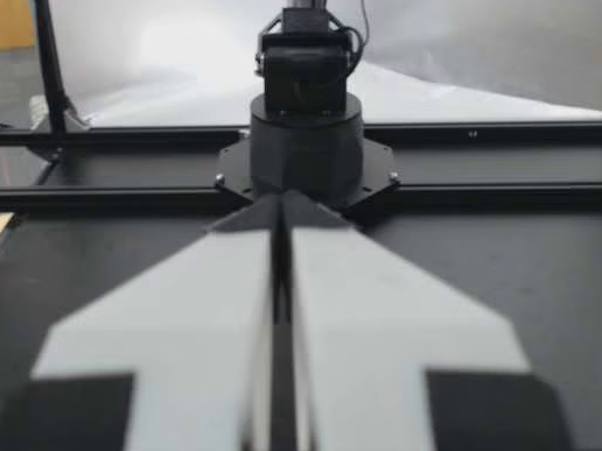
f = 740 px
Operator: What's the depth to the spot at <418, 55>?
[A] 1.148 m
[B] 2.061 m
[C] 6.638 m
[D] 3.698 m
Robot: [A] 1.148 m
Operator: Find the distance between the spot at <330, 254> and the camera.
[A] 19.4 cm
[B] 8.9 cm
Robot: [B] 8.9 cm
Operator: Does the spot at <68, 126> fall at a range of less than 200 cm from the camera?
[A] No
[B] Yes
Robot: [B] Yes
